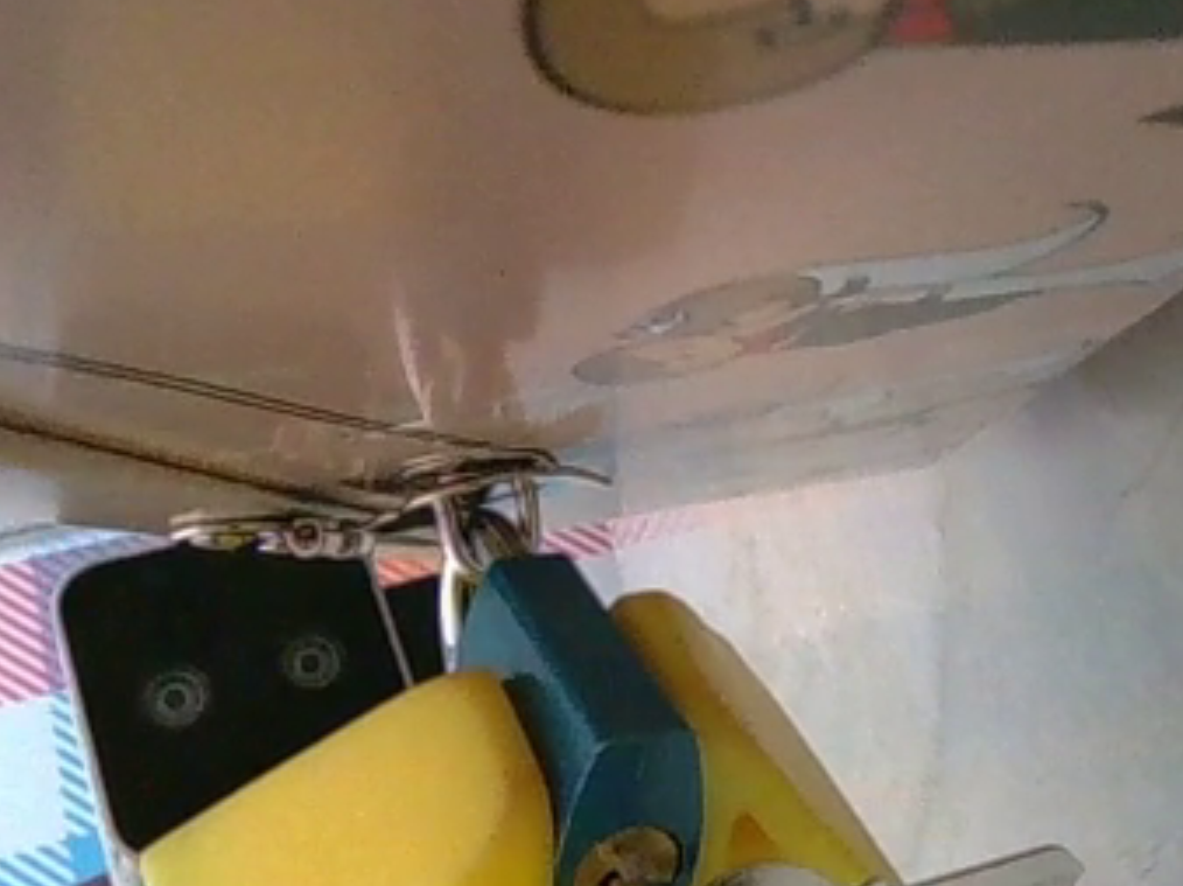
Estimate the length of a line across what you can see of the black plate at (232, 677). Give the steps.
Actual size ~ 4.2 cm
Opposite edges: (77, 717), (388, 635)
Apparent size = sqrt((388 - 77)**2 + (717 - 635)**2) = 322 px
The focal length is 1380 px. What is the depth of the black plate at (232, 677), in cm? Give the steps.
Depth = focal length * actual size / apparent size = 1380 * 4.2 / 322 = 18.0 cm
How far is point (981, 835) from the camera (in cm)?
30.0
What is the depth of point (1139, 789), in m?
0.22
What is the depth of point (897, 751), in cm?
34.7
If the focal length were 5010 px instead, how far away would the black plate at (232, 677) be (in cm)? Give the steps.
Depth = focal length * actual size / apparent size = 5010 * 4.2 / 322 = 65.3 cm
